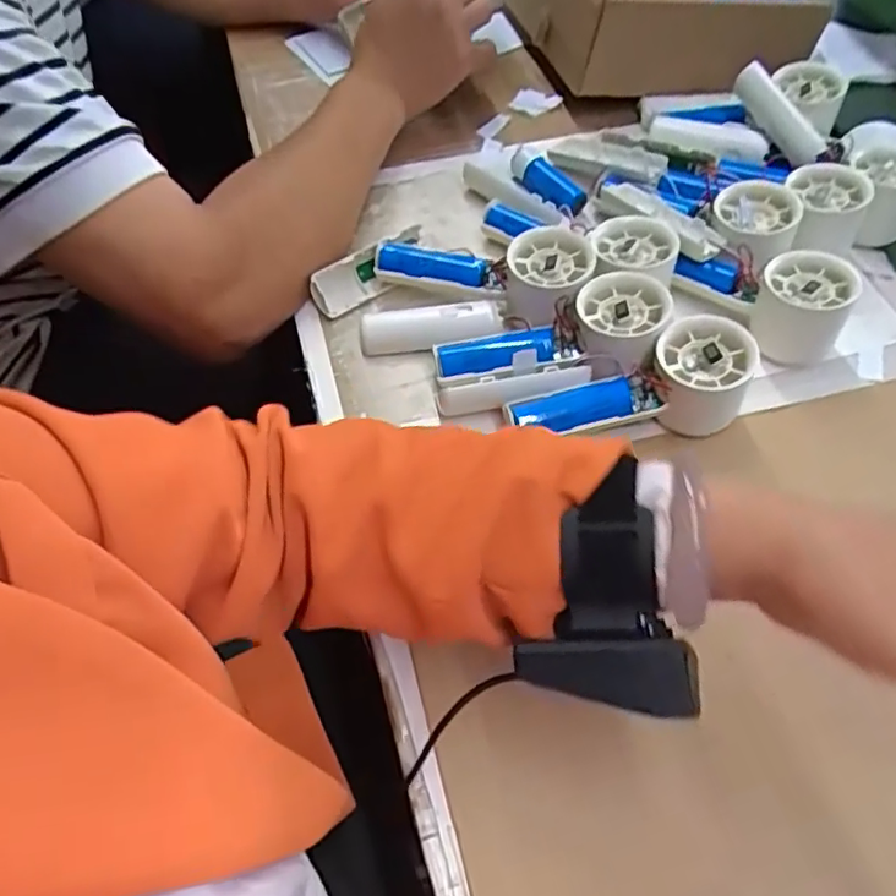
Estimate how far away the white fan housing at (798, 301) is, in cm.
47.1
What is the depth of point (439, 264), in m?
0.486
